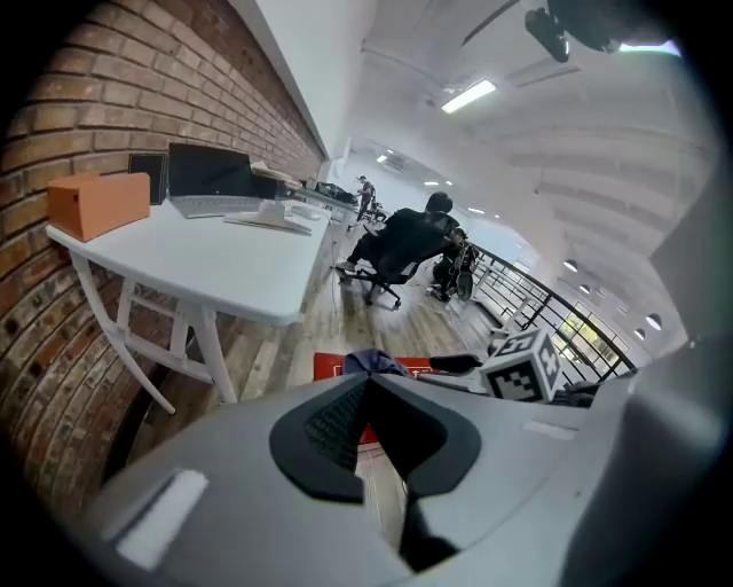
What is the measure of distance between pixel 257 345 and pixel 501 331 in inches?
122.72

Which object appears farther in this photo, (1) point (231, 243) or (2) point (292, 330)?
(2) point (292, 330)

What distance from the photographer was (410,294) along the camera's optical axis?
228.0cm

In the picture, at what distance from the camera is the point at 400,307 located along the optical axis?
1.859m

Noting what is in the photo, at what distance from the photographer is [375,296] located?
1863mm

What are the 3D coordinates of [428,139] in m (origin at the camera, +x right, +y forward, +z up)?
(1.343, 2.836, 3.187)

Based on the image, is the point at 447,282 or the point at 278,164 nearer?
the point at 278,164

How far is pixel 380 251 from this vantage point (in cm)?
157.0

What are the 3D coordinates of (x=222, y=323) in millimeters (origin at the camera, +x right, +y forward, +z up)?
(-857, 862, -202)

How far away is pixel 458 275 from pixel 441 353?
4.816 ft

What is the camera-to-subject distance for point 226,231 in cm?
23.8

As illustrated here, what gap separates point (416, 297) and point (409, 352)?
1.103 m

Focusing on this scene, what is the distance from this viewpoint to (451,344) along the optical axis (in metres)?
1.625

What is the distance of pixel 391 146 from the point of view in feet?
9.816

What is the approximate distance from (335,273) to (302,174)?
1.527 m

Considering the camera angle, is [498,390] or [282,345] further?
[282,345]

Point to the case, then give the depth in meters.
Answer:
(333,366), 0.358 meters

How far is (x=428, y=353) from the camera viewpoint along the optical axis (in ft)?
4.510
